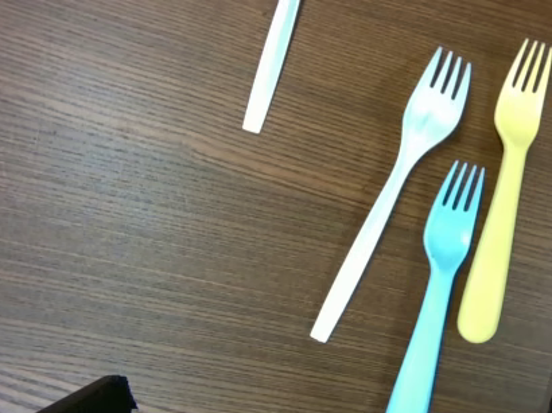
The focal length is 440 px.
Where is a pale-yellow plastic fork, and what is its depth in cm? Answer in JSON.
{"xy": [523, 93], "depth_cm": 23.3}
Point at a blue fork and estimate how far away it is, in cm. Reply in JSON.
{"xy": [451, 222], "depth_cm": 22.8}
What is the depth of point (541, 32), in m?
0.242
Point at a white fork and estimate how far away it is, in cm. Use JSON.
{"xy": [436, 102], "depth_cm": 22.0}
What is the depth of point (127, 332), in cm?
21.2
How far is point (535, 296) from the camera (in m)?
0.238
